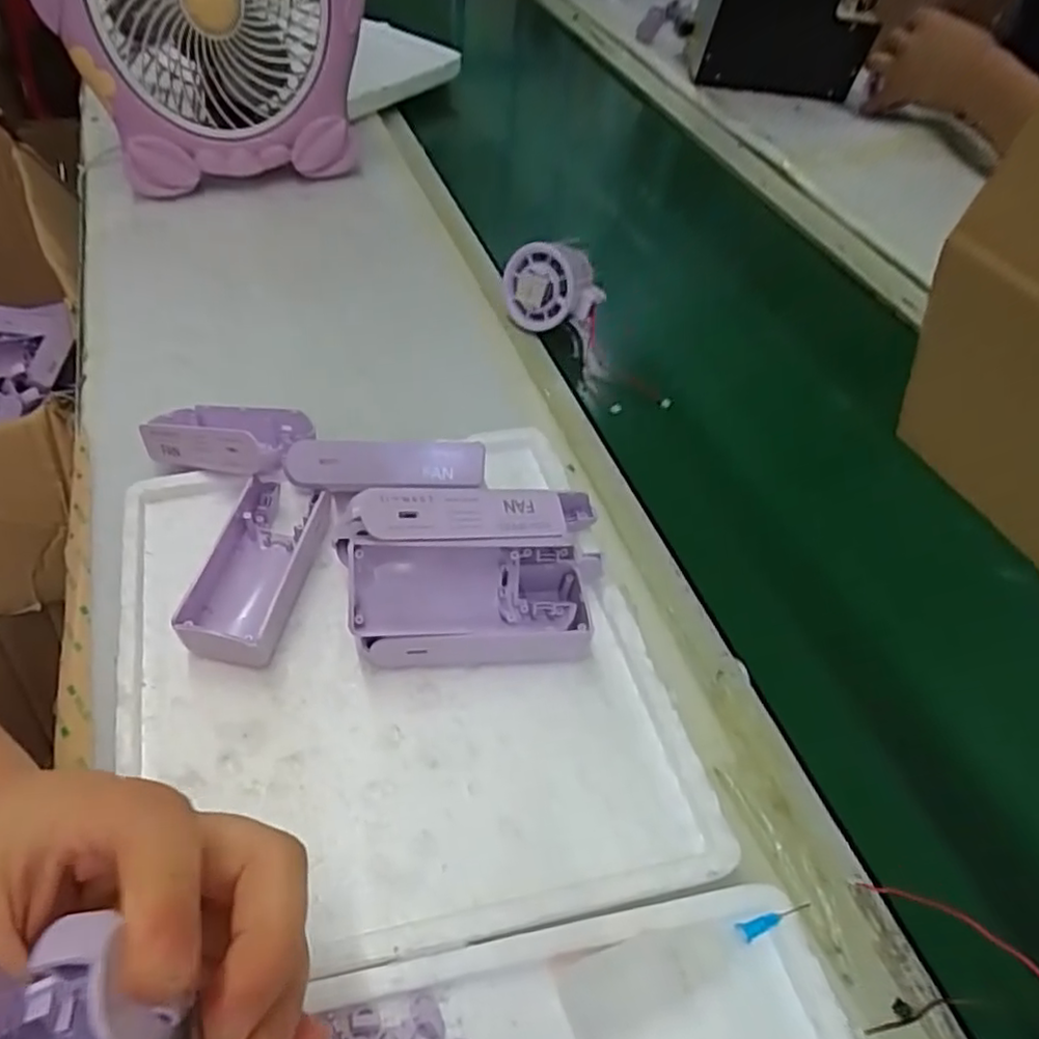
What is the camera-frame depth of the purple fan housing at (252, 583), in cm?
34.8
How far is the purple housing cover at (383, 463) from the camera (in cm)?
36.4
